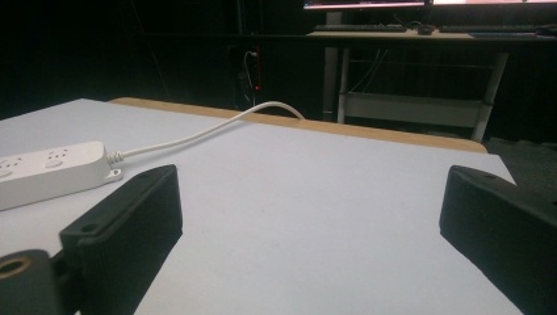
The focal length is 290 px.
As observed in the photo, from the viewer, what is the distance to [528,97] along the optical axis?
1838 millimetres

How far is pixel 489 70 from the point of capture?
1.726 meters

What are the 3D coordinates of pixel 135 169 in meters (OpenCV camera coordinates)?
(-0.176, 0.016, 0.354)

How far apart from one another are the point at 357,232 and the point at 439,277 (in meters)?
0.066

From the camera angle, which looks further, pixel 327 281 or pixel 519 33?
pixel 519 33

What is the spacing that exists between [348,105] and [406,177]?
1.555 metres

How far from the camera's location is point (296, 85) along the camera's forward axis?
207.1 centimetres

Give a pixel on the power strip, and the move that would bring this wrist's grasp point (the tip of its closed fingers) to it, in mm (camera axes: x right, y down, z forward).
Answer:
(50,172), offset (-242, 9, 178)

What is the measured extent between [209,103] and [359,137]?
1.378m

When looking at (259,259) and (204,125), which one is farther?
(204,125)

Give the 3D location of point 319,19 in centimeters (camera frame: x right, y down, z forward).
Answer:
(24.6, -81.5, 167.6)

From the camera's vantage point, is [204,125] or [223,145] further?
[204,125]

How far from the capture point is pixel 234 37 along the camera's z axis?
1.209 metres

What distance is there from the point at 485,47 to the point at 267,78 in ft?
4.806

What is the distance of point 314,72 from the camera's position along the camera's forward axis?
1.974m

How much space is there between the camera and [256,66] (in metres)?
2.091

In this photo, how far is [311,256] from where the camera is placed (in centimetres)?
22.3

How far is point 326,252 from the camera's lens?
22.6 centimetres
